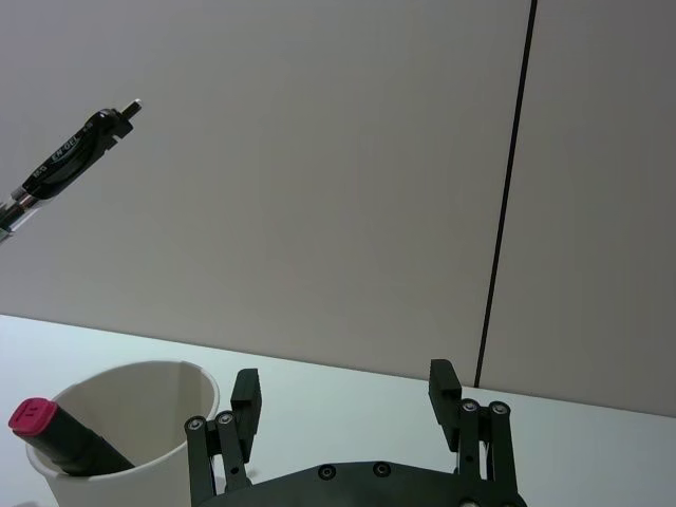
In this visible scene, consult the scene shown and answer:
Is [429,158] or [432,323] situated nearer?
[429,158]

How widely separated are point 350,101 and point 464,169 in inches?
4.39

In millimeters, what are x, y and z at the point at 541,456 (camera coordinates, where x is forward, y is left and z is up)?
(342, -171, -169)

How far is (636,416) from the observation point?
377mm

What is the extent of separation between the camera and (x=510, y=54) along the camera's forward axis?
309 millimetres

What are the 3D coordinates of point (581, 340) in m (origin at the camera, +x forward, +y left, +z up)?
(0.376, -0.224, -0.079)

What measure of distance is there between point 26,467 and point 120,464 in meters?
0.205

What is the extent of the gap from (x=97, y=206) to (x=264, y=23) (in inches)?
10.63

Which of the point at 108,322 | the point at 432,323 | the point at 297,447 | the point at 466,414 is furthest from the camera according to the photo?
the point at 108,322

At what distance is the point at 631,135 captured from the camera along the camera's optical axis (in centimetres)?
30.8

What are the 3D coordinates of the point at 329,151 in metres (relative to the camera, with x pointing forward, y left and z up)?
(0.371, 0.006, 0.091)

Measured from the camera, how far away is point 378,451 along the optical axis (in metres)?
0.347

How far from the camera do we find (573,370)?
0.388m

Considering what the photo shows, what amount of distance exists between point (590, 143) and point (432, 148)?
0.391 ft

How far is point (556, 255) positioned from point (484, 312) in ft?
0.265

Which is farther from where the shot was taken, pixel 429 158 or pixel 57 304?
pixel 57 304

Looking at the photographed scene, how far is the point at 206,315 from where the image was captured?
0.473m

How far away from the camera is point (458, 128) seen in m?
0.337

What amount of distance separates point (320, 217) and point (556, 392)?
285 mm

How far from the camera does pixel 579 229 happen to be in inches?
13.45

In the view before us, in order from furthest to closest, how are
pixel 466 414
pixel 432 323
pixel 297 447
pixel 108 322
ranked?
pixel 108 322 > pixel 432 323 > pixel 297 447 > pixel 466 414

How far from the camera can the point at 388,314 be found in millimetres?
416

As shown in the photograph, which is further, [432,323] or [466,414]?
[432,323]
